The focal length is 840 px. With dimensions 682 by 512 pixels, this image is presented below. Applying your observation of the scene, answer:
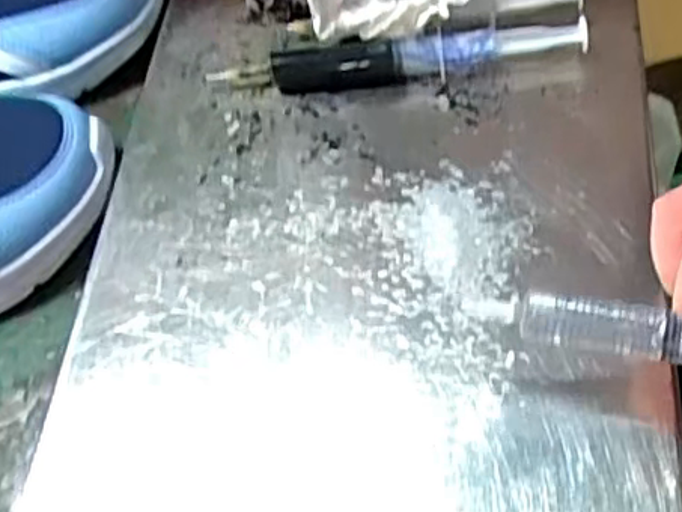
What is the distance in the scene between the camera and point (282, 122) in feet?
1.311

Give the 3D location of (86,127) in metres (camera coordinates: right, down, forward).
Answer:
(-0.109, -0.056, 0.392)

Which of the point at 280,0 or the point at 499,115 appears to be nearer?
the point at 499,115

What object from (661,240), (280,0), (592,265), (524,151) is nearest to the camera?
(661,240)

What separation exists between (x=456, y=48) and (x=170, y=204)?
146 mm

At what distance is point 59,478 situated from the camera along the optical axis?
0.342m

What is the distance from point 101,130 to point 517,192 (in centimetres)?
18.9

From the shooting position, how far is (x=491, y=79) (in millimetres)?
394

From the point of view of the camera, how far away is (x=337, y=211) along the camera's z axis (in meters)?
0.367

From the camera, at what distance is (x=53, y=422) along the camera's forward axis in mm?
356

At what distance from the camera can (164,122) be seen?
0.407 m

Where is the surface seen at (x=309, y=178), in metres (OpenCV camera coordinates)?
(-0.013, -0.034, 0.380)

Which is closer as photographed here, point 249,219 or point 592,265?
point 592,265

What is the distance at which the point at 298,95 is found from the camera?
15.96 inches

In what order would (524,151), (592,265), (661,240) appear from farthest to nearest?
(524,151) > (592,265) > (661,240)

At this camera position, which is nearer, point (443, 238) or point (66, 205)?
point (443, 238)

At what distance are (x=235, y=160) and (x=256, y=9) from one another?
0.293 ft

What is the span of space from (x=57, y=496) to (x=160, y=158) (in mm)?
149

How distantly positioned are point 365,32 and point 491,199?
10.3 centimetres

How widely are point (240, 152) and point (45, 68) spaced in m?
0.116

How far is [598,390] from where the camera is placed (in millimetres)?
302

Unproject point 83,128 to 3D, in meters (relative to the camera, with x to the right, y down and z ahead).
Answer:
(-0.110, -0.055, 0.391)

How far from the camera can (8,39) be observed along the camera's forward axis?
43.4 cm
